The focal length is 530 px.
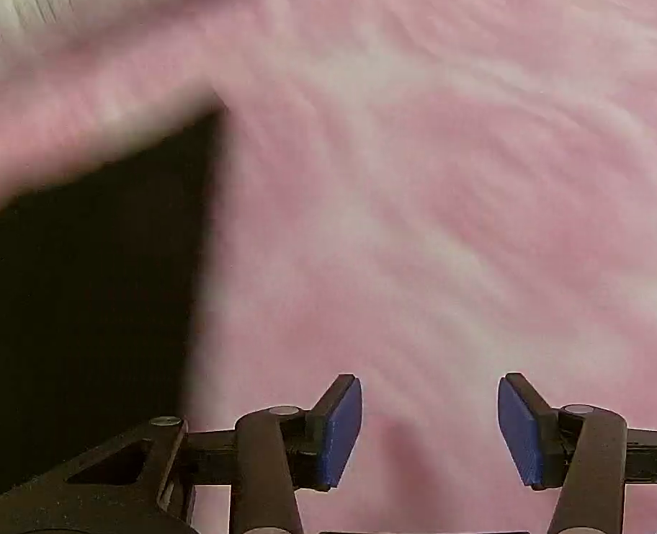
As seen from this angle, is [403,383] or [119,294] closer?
[403,383]

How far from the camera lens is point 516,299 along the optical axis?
178mm

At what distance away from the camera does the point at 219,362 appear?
208 mm

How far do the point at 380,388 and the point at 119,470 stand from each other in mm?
115

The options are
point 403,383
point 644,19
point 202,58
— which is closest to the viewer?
point 403,383

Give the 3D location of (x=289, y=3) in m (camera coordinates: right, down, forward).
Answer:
(-0.030, -0.165, 0.311)

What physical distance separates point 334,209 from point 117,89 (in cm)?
20.6

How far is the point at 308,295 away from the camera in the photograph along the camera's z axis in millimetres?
208

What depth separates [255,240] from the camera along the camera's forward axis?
0.755 feet

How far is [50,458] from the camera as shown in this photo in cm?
21.3

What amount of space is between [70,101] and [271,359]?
0.274 metres

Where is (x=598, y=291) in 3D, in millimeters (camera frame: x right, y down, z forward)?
(93, 9, 169)

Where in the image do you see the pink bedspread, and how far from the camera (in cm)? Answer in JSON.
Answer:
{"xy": [569, 189], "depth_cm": 19.0}

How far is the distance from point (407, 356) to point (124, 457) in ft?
0.390

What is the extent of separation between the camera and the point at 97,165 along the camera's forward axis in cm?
29.7

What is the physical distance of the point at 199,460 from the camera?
8.7cm

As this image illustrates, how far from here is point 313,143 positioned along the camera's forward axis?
245 mm

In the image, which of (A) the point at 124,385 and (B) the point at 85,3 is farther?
(B) the point at 85,3
